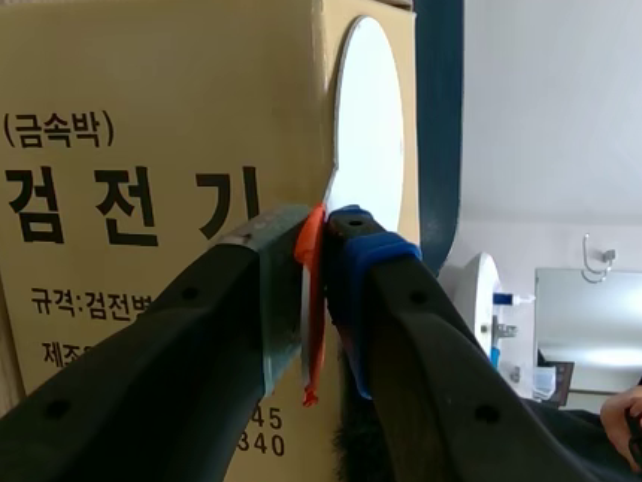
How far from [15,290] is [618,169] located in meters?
2.25

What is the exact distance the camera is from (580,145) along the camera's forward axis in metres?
1.96

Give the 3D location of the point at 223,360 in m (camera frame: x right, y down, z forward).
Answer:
(-0.014, 0.017, 0.086)

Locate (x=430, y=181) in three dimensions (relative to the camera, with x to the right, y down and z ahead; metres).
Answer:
(0.114, -0.062, 0.597)

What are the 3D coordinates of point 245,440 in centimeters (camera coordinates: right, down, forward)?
(-1.9, 5.1, 15.5)

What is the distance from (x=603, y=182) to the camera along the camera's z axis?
216.6cm

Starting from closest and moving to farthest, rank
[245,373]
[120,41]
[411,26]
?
1. [245,373]
2. [120,41]
3. [411,26]

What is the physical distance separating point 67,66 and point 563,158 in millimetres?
2162

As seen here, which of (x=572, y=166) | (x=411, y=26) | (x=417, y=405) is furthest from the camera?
(x=572, y=166)

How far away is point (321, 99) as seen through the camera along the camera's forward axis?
0.401 ft

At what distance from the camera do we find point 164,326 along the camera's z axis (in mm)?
76

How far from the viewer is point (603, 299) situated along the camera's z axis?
8.282ft

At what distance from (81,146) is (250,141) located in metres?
0.04

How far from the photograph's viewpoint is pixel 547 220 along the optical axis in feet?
8.46

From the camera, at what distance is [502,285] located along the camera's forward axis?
2574mm

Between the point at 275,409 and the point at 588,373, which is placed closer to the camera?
the point at 275,409

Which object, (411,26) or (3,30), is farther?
(411,26)

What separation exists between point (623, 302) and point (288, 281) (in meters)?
2.76

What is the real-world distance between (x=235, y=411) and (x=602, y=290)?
8.909 feet

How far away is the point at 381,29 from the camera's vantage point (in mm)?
153

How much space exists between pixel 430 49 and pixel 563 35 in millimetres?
1098

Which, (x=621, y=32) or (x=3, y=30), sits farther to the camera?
(x=621, y=32)

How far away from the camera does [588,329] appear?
2.67m
